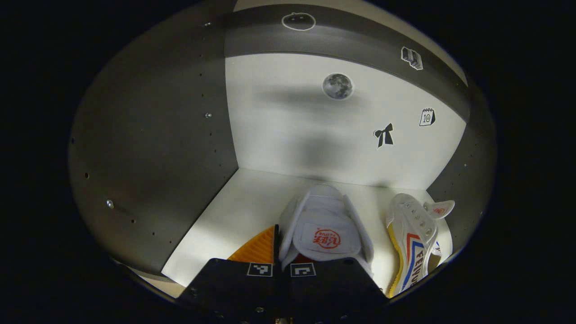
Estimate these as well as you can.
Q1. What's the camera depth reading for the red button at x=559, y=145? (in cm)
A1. I don't see the red button anywhere in the frame.

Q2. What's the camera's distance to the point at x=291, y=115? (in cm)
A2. approx. 19.0 cm

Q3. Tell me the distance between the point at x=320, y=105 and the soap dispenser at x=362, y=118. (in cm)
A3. I don't see a soap dispenser.

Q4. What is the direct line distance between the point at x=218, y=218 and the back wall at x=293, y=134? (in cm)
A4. approx. 17.7 cm

